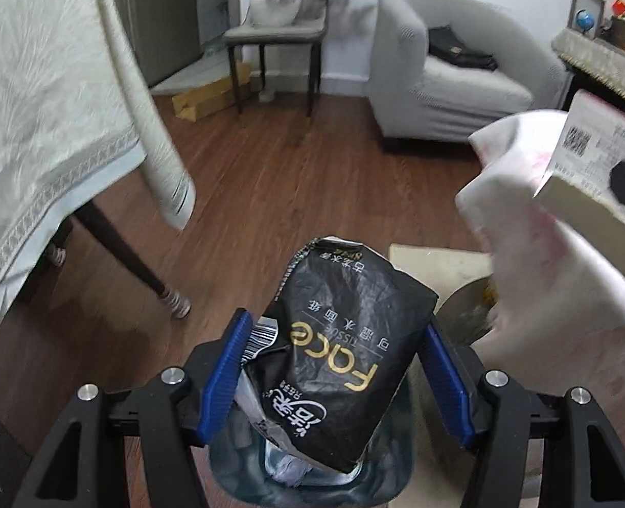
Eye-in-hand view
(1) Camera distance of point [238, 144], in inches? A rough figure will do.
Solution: 47in
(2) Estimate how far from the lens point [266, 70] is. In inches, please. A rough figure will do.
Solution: 59in
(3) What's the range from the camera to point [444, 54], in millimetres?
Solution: 955mm
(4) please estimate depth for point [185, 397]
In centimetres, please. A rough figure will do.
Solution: 7cm
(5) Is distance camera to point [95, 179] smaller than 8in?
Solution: no
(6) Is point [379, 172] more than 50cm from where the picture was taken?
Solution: yes
